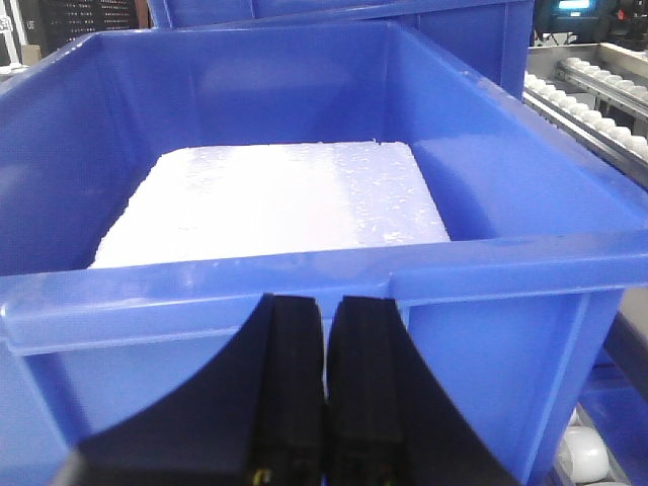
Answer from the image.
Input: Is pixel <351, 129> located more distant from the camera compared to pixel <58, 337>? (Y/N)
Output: Y
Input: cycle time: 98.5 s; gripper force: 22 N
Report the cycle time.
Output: The cycle time is 98.5 s.
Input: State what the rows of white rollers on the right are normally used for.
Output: Moving boxes or bins along
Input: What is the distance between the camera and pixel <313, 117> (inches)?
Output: 23.8 inches
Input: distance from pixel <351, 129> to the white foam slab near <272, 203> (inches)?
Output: 9.7 inches
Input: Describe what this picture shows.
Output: A black two-fingered gripper is in front of a big blue plastic bin with a flat white slab inside it, and there are metal rails with rows of white rollers to the right.
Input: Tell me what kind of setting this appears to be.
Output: It looks like an industrial or warehouse-style work area with roller conveyors.
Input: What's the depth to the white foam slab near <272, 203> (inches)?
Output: 15.9 inches
